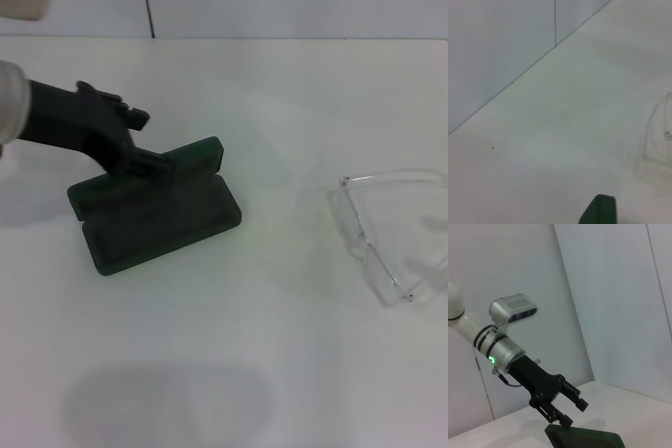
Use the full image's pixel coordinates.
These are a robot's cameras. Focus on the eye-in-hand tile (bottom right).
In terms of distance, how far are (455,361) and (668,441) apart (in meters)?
0.600

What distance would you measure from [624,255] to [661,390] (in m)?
0.348

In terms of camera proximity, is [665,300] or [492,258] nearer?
[665,300]

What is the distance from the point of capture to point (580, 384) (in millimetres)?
1019

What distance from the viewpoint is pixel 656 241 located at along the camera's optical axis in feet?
1.934

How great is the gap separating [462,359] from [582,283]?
1.422ft

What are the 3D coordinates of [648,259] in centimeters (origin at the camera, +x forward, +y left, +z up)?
(62.2, -19.1, 16.6)

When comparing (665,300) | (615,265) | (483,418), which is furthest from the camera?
(483,418)

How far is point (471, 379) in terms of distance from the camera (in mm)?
852

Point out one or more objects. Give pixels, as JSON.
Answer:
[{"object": "case", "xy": [583, 441]}]

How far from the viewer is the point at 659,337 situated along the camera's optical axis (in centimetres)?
67.0

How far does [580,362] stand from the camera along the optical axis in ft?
3.338

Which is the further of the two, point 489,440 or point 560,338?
point 560,338

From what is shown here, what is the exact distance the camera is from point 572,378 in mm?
1003

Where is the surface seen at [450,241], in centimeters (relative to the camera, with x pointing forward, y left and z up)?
(82.3, 32.1, 27.7)

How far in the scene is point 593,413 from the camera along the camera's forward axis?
0.782 m

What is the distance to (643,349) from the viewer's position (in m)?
0.734

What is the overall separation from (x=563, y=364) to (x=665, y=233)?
0.553m
